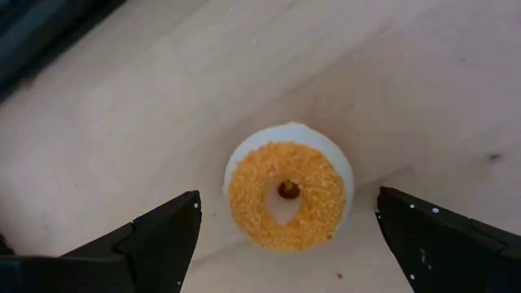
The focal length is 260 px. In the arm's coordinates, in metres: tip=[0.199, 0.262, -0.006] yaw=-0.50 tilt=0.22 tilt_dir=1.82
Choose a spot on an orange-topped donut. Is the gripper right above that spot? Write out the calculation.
Orange-topped donut: pixel (286, 195)
Going straight down, the gripper lands at: (287, 195)
Offset right in the image ≈ 0.001 m
Offset up in the image ≈ 0.006 m
Image right, in the arm's axes = (cos(yaw), sin(yaw)) = (cos(-0.50), sin(-0.50)) = (0.878, -0.479)
Image up, in the arm's axes = (-sin(yaw), cos(yaw)) = (0.479, 0.878)
Move = offset right · image right + offset up · image up = 0.001 · (0.878, -0.479) + 0.006 · (0.479, 0.878) = (0.004, 0.005) m
New position = tip + move = (0.199, 0.262) + (0.004, 0.005) = (0.203, 0.267) m
Distance to move = √(0.004² + 0.005²) = 0.006 m
Lined up (within 0.02 m)? 0.006 < 0.02, so yes
